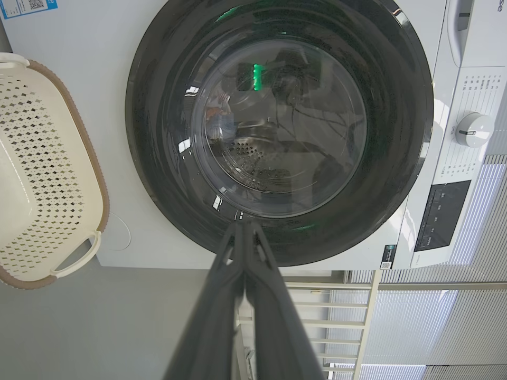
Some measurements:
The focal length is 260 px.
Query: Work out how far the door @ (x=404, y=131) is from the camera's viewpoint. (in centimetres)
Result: The camera is 37.4 cm from the door @ (x=404, y=131).
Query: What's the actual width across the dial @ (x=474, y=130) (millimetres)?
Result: roughly 49 mm
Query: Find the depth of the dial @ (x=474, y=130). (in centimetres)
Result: Depth: 36.8 cm.
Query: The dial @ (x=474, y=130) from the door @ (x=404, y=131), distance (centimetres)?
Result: roughly 10.4 cm
